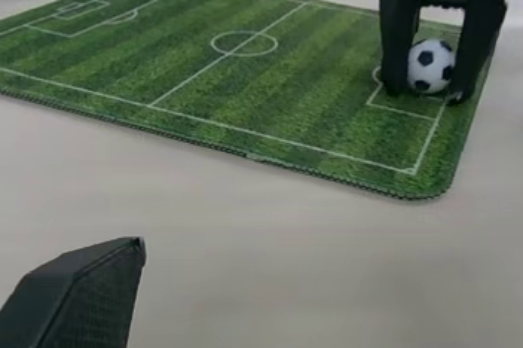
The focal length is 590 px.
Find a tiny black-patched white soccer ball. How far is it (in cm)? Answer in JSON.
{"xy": [430, 55], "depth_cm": 24.6}
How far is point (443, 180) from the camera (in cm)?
19.8
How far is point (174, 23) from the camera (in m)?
0.30
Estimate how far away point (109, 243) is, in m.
0.10
